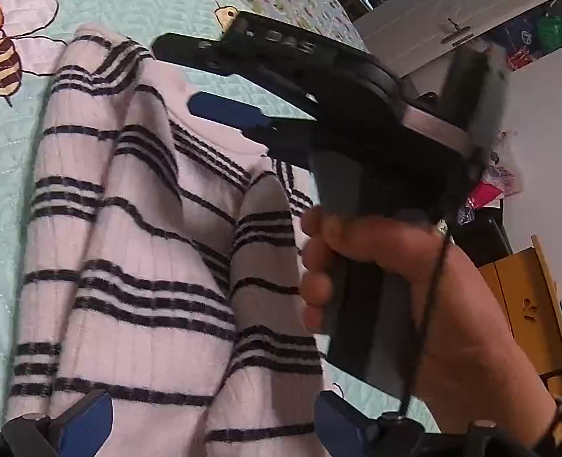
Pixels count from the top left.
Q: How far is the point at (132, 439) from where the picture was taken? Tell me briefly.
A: Its depth is about 14.6 cm.
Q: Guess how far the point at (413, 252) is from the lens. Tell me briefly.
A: Looks like 19.2 cm.
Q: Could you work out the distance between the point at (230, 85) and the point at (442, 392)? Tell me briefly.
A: approx 35.9 cm
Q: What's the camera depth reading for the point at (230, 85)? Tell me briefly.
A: Depth: 43.4 cm.
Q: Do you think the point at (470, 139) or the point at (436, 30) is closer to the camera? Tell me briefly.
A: the point at (470, 139)
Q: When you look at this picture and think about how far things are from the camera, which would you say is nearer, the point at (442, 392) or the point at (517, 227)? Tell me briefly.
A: Closer: the point at (442, 392)
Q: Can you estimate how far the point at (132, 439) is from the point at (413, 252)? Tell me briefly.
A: ~14.8 cm
